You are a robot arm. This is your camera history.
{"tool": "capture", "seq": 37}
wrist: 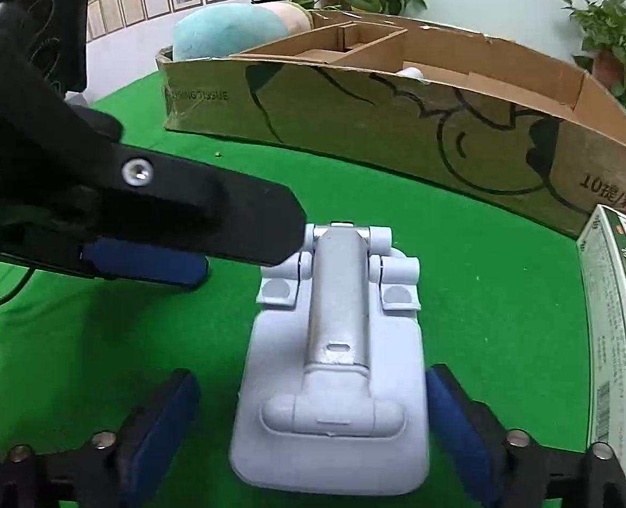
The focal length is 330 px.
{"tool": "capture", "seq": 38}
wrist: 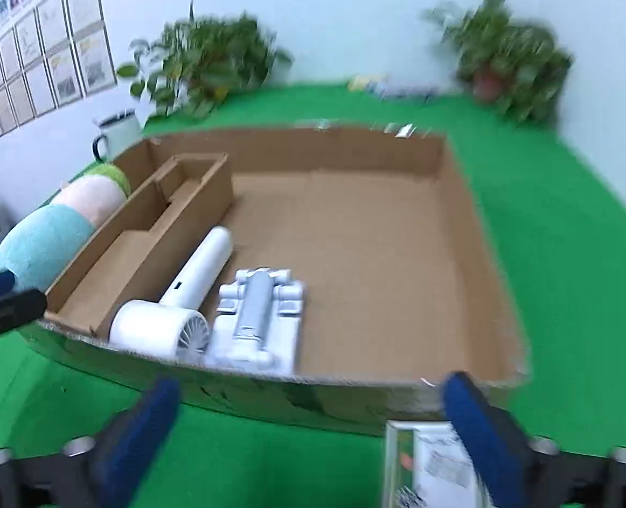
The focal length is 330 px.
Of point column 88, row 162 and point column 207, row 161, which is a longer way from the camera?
point column 88, row 162
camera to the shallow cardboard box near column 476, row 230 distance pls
27cm
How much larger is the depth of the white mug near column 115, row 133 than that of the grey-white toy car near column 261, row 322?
28cm
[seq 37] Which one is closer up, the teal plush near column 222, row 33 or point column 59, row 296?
point column 59, row 296
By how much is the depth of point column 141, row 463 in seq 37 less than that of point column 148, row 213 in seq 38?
29cm
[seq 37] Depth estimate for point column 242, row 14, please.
23cm
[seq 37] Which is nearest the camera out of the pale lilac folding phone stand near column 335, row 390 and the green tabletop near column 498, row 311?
the pale lilac folding phone stand
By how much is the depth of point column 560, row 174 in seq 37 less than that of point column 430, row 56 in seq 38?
81cm
